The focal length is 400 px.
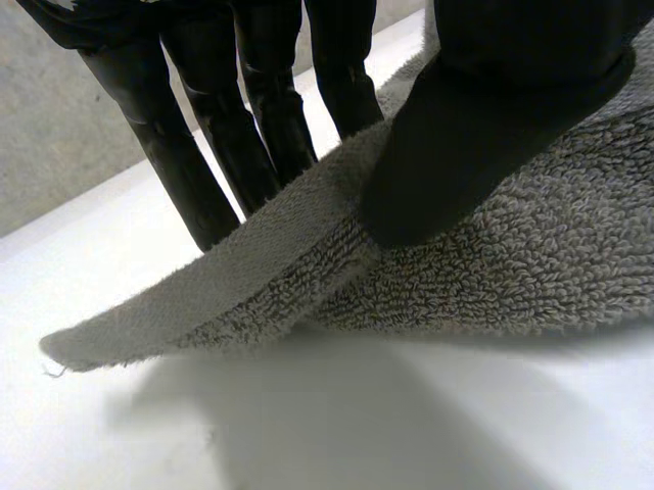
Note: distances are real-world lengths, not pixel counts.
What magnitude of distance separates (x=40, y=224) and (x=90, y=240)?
18.8 cm

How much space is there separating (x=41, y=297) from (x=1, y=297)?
6.7 cm

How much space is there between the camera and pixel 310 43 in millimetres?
679

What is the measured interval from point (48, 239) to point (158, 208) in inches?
6.39

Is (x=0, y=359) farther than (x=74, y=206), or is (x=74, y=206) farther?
(x=74, y=206)

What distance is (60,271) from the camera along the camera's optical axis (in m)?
0.371

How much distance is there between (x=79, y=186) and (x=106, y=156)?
5.8 centimetres

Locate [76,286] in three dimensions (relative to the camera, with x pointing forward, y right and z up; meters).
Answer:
(0.332, -0.210, -0.032)

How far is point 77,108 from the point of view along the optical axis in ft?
1.803

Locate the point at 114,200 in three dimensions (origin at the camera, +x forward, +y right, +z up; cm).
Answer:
(49.1, -26.2, 5.9)

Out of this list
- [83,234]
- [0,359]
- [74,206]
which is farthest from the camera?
[74,206]

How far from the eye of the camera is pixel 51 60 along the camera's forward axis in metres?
0.520

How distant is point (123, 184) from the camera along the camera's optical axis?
0.538m

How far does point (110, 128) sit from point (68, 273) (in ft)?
0.997

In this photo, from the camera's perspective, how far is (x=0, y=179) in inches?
20.97

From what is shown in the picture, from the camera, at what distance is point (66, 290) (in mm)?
333

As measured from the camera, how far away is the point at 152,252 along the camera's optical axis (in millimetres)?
336

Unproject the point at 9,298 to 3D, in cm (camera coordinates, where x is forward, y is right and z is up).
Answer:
(36.0, -28.9, -4.6)

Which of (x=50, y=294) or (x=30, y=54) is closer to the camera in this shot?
(x=50, y=294)

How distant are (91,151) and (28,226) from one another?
0.134 metres

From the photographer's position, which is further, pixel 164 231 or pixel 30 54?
pixel 30 54

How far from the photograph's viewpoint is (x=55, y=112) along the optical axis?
539mm

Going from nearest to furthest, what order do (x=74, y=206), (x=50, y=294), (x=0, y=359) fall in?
(x=0, y=359) < (x=50, y=294) < (x=74, y=206)
